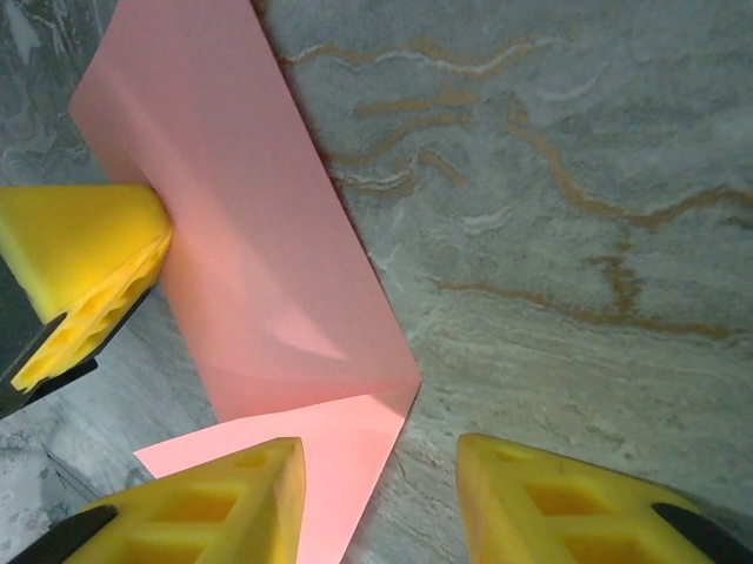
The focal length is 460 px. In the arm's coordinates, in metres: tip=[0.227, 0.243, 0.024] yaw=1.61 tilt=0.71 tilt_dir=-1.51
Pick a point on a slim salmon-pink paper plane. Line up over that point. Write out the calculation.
Slim salmon-pink paper plane: pixel (184, 108)
Where the gripper would land: (413, 428)
Gap right in the image ≈ -0.066 m
Gap up in the image ≈ 0.064 m
Image right, in the arm's axes = (cos(yaw), sin(yaw)) = (cos(1.61), sin(1.61)) = (-0.039, 0.999)
Image up, in the arm's axes = (-sin(yaw), cos(yaw)) = (-0.999, -0.039)
Move = gap right × image right + gap up × image up = -0.066 × (-0.039, 0.999) + 0.064 × (-0.999, -0.039) = (-0.061, -0.068) m
New position = tip + move = (0.227, 0.243) + (-0.061, -0.068) = (0.166, 0.175) m
Length of the move = √((-0.061)² + (-0.068)²) = 0.091 m
Lined up before moving (within 0.02 m)? 0.091 ≥ 0.02, so no
